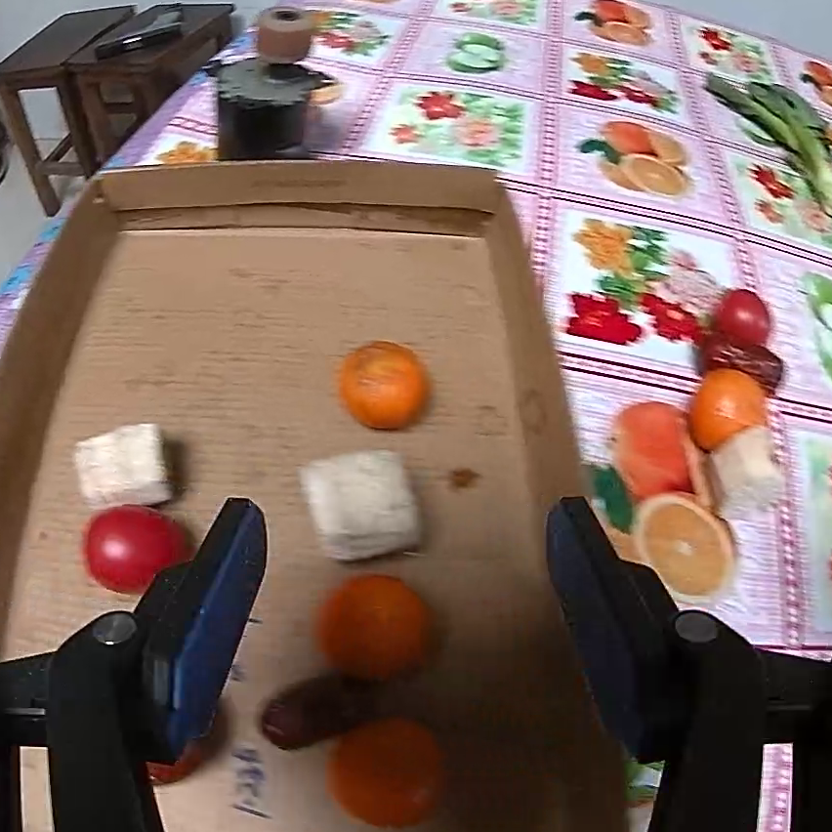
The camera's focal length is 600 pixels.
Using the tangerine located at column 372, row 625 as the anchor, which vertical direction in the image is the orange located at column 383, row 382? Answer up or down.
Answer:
up
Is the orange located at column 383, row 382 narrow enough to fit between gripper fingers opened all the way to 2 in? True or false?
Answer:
true
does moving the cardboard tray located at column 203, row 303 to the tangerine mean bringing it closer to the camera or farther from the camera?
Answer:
closer
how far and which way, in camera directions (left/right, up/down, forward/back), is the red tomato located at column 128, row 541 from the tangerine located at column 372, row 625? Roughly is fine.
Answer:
left 3 in, up 1 in and forward 0 in
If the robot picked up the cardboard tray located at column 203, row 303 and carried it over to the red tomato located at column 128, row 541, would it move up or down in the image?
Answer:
down
